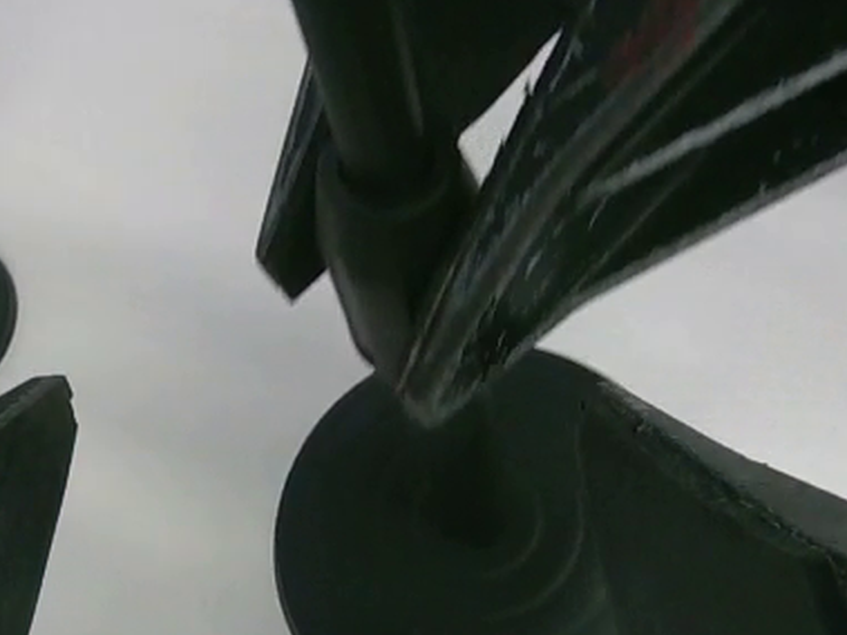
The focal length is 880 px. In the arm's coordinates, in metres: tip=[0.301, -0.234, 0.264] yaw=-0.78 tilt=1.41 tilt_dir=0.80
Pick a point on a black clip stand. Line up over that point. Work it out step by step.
Black clip stand: at (439, 566)
Going straight down, the gripper lands at: (354, 550)
Error right in the image: about 0.022 m
Error up in the image: about -0.005 m
Image right, in the arm's axes = (cos(yaw), sin(yaw)) = (cos(-0.78), sin(-0.78)) = (0.711, -0.703)
Image up, in the arm's axes = (-sin(yaw), cos(yaw)) = (0.703, 0.711)
Move = error right * image right + error up * image up = 0.022 * (0.711, -0.703) + (-0.005) * (0.703, 0.711) = (0.012, -0.019) m
New position = tip + move = (0.301, -0.234) + (0.012, -0.019) = (0.313, -0.253) m
Length of the move = sqrt(0.012^2 + (-0.019)^2) = 0.022 m
Lined up before the move (within 0.02 m)? 0.022 >= 0.02, so no
